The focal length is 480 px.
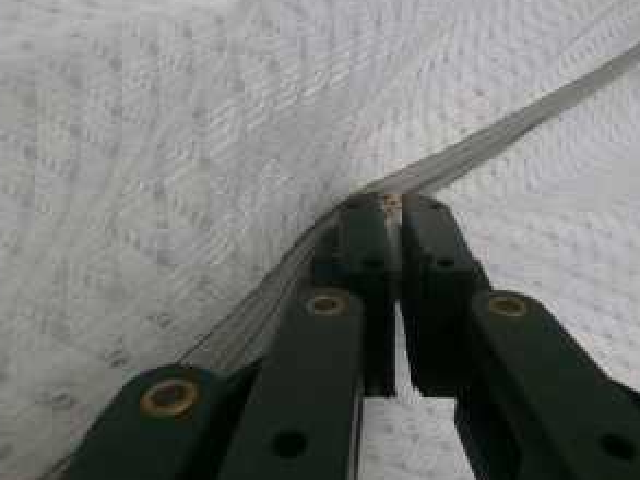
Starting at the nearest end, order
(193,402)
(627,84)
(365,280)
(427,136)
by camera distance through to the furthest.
(193,402) < (365,280) < (427,136) < (627,84)

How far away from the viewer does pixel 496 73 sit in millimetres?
150

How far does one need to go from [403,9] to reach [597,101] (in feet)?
0.281

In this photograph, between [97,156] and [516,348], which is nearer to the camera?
[516,348]

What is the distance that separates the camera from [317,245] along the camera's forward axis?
0.110 metres

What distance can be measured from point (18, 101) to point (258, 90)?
0.153 feet

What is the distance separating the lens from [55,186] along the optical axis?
98 millimetres

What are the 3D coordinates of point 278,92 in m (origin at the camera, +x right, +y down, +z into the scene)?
(-0.009, -0.033, 0.108)

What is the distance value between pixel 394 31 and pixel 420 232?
75 millimetres

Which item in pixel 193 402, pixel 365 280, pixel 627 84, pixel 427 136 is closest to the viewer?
pixel 193 402

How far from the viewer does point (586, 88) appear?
0.547 ft

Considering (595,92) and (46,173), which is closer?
(46,173)

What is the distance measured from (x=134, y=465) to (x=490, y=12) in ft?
0.544

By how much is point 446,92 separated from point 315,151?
50 millimetres

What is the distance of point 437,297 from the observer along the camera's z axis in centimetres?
7.9

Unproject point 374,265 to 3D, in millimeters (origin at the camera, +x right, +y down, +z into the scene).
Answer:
(10, 5, 87)

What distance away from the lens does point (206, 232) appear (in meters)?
0.098

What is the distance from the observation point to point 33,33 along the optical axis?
10.2 cm

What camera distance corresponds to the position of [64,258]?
0.321 feet

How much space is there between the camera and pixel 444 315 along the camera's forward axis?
80 mm

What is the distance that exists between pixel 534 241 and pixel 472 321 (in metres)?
0.080

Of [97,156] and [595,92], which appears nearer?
[97,156]

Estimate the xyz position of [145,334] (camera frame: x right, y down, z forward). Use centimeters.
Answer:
(-3.3, 1.8, 9.1)
